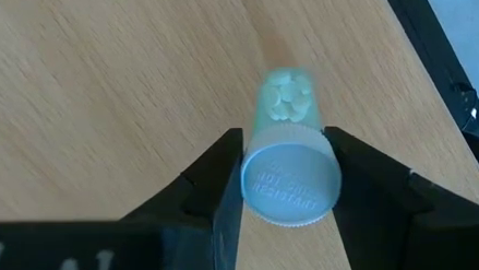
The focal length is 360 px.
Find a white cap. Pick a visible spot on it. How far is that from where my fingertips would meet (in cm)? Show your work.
Where the fingertips would meet: at (279, 148), depth ≈ 10.9 cm
White cap: at (289, 169), depth ≈ 8.6 cm
Forward = object depth - fingertip depth = 8.6 - 10.9 = -2.3 cm
Right of the fingertips ≈ 0.0 cm
Down from the fingertips ≈ 0.1 cm
Distance = √(forward² + right² + down²) = √((-2.3)² + 0.0² + 0.1²) = 2.3 cm
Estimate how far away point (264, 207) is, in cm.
8.9
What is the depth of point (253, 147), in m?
0.088
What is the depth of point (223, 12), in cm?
14.4
